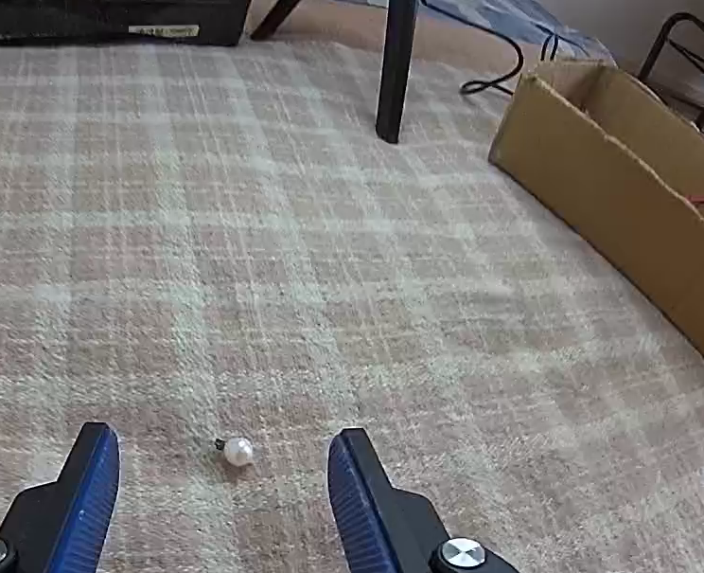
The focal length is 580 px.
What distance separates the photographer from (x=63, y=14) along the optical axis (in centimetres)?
29.1

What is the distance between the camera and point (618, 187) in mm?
299

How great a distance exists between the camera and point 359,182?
292 millimetres

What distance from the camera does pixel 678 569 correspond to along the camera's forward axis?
7.66 inches

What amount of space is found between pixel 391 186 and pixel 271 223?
0.079 metres

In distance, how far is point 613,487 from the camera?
212 mm

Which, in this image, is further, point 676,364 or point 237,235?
point 676,364

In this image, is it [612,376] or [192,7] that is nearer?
[612,376]

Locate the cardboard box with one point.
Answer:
(661,236)

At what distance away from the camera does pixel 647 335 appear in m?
0.289

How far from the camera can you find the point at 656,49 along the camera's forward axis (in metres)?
1.748

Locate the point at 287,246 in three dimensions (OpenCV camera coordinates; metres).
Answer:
(-0.027, -0.017, 0.242)

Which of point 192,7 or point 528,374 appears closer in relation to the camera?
point 528,374

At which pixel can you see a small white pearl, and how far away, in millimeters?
[237, 451], 170 millimeters

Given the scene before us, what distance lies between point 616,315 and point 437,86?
8.48 inches

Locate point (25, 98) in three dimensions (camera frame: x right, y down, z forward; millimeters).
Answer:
(-166, -101, 258)

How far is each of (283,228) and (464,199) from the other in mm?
114

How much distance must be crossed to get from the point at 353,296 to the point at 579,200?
0.556ft

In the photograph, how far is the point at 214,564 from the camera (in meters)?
0.145
